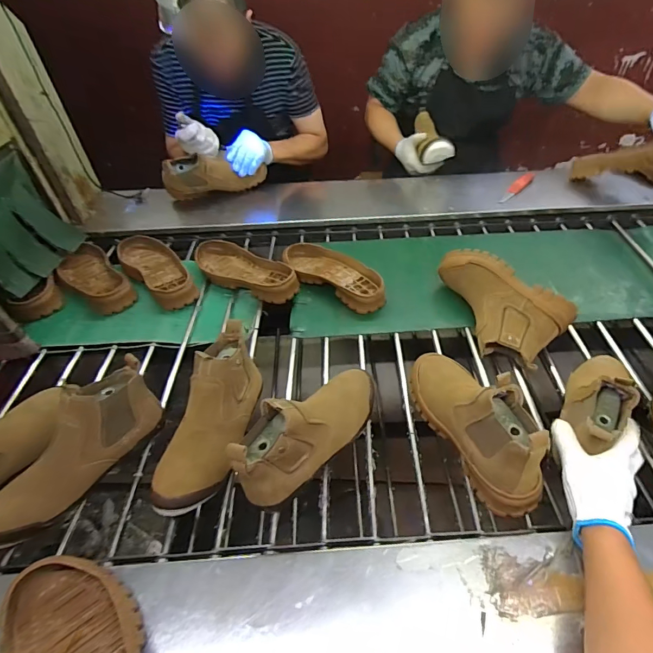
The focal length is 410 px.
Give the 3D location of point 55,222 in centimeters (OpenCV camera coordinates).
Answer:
(-63.2, -24.2, 102.8)

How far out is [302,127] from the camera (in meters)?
1.29

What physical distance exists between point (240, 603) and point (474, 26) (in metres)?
1.41

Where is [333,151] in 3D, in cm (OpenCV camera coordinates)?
(4.7, -90.6, 217.3)

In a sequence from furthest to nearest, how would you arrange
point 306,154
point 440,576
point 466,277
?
point 306,154
point 466,277
point 440,576

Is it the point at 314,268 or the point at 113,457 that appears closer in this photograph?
the point at 113,457

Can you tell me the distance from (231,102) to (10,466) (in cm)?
101.2

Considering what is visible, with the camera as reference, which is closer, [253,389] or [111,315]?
[253,389]

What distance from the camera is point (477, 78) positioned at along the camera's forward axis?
121.3 cm

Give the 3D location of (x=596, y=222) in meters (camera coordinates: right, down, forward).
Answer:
(0.740, -0.281, 1.071)

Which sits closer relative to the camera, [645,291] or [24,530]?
[24,530]

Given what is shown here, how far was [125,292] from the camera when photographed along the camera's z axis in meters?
0.87

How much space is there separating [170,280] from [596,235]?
1.04 m

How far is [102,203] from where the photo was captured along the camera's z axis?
1.14 metres

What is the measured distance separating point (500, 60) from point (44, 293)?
51.51 inches

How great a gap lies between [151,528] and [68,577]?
0.31 m

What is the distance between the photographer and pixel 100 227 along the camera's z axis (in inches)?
45.33

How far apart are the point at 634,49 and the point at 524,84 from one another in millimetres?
1406

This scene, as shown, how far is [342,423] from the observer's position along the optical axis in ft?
1.97

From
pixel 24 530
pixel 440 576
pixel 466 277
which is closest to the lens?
pixel 440 576

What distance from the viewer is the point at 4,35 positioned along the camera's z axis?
0.93 m

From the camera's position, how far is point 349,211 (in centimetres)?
136.0

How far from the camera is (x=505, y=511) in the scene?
0.53 meters
